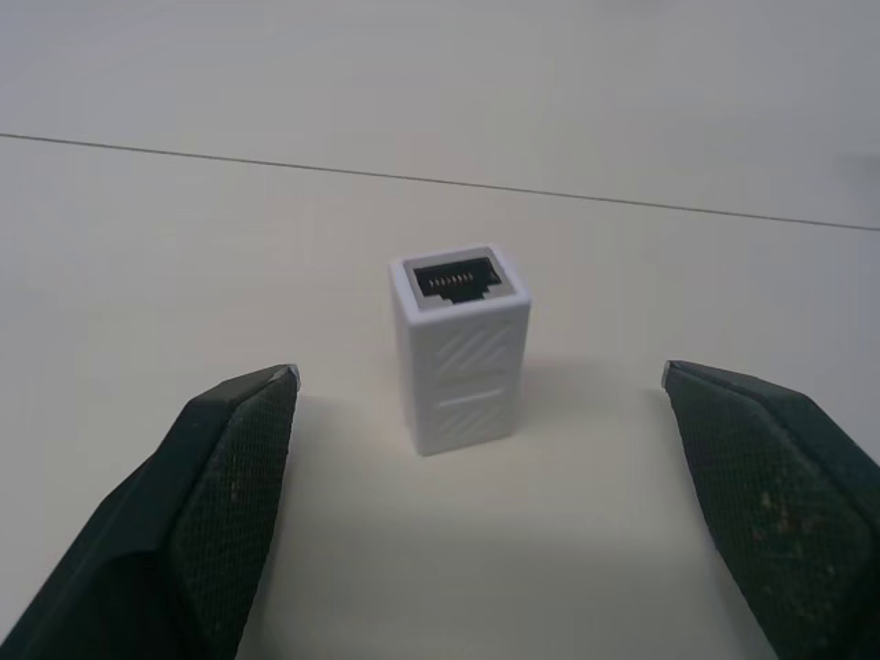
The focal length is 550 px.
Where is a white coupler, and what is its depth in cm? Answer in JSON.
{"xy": [461, 351], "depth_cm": 8.6}
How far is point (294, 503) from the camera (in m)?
0.09
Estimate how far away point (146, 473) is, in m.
0.06
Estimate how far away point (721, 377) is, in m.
0.08
